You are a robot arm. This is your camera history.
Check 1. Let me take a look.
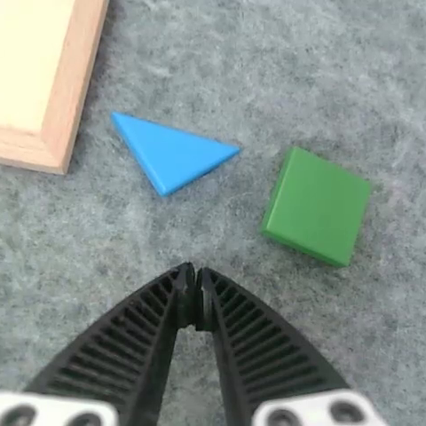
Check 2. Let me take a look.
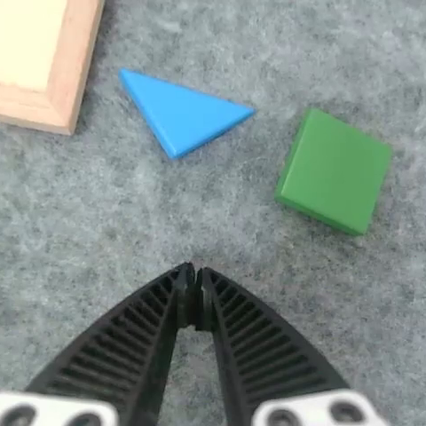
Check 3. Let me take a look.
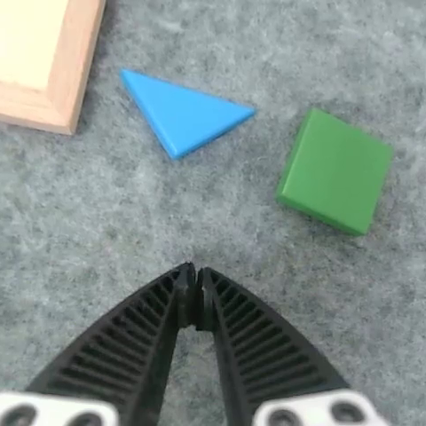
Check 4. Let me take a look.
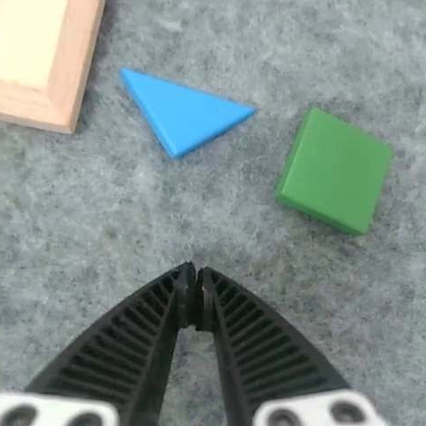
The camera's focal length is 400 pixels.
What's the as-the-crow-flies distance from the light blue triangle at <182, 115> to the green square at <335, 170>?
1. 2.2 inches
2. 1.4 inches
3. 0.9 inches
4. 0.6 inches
1

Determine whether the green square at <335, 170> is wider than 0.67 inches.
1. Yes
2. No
1

